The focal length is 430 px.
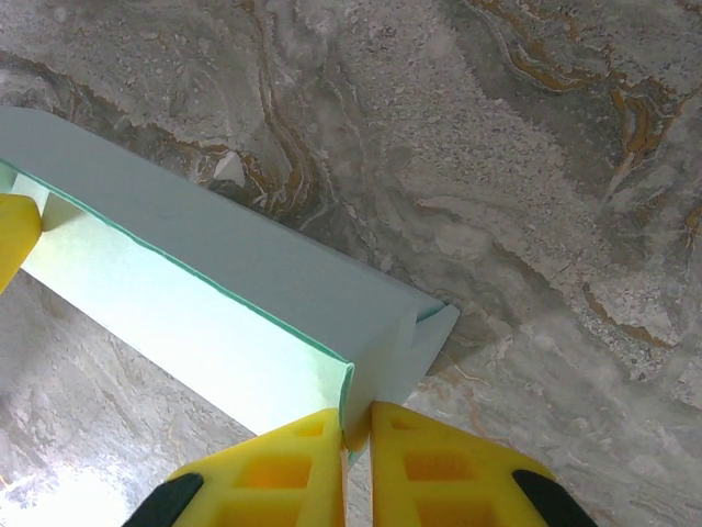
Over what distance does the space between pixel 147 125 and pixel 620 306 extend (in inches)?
10.75

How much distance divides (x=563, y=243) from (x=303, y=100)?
146 millimetres

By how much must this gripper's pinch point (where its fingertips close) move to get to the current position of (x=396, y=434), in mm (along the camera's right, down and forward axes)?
(7, -5, -17)

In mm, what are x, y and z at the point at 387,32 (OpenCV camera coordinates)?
(17, -114, 210)

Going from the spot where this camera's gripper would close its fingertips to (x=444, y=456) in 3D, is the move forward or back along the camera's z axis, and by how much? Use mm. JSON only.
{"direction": "back", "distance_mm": 22}

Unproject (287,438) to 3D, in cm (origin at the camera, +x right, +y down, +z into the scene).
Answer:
(-1.1, 3.1, 7.6)

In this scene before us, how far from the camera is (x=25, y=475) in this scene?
0.991 ft

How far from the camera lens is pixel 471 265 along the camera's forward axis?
0.197 metres

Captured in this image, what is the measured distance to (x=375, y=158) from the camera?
0.696ft

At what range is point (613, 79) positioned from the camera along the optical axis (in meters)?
0.176

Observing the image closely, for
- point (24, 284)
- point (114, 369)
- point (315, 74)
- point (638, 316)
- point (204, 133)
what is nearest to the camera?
point (638, 316)

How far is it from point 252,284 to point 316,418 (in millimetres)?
33

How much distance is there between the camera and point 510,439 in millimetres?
191

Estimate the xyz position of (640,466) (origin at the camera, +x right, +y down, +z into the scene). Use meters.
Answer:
(0.118, 0.083, 0.174)

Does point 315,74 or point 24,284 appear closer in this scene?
point 315,74

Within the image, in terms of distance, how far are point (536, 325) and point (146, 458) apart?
24.1cm

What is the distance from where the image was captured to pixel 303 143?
0.741 ft

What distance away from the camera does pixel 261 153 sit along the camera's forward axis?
23.5 cm

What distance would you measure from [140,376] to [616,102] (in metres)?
0.291

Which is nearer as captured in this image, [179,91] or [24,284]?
[179,91]

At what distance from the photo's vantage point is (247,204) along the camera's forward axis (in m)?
0.238

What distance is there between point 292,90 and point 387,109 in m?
0.055

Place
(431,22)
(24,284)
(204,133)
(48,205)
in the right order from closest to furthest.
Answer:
1. (48,205)
2. (431,22)
3. (204,133)
4. (24,284)

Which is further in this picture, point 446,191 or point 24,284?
point 24,284

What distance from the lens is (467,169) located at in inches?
7.76

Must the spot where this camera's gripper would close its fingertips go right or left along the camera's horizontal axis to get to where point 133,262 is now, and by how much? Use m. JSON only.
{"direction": "left", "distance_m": 0.064}

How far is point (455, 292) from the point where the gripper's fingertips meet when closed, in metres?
0.118
